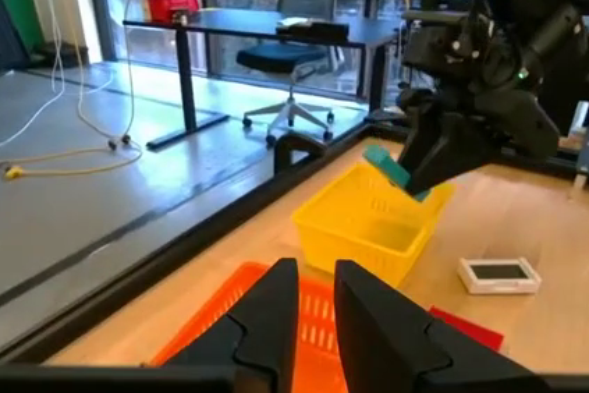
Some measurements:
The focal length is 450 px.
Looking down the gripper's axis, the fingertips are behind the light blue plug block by 0.295 meters.
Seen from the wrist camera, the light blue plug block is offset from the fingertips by 0.082 meters to the right.
